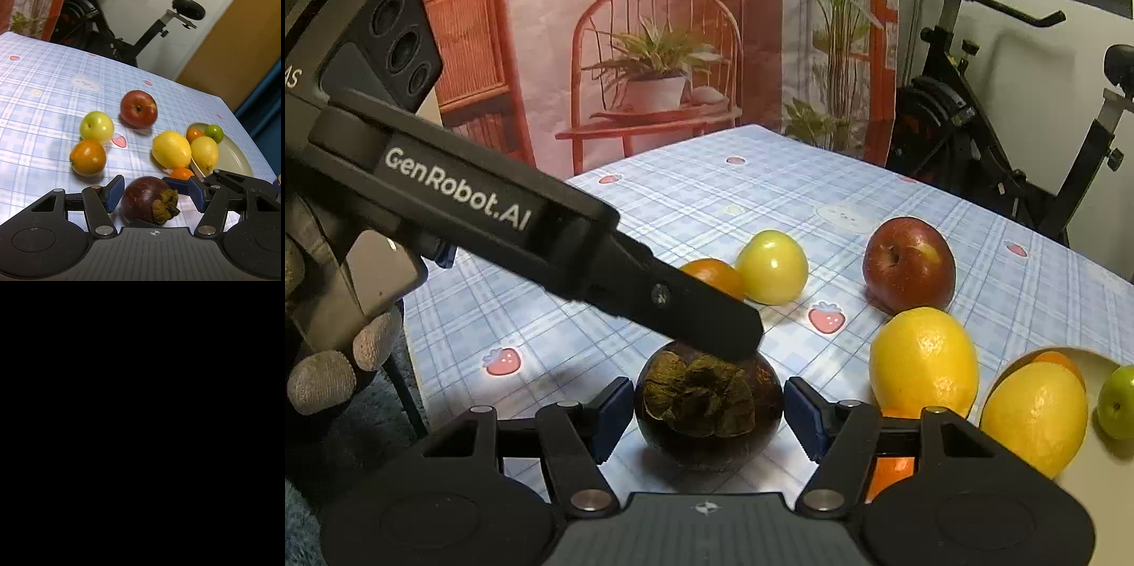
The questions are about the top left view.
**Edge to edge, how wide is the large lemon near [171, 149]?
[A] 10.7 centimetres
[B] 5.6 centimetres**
[B] 5.6 centimetres

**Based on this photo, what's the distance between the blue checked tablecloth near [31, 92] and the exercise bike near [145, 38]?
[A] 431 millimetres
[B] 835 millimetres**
[B] 835 millimetres

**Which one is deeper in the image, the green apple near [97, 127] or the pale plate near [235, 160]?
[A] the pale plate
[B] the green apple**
[A] the pale plate

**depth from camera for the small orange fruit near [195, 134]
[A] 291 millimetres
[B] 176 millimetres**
[A] 291 millimetres

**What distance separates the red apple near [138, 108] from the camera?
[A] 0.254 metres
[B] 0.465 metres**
[A] 0.254 metres

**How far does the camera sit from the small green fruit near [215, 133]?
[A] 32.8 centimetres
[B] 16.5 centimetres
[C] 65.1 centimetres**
[A] 32.8 centimetres

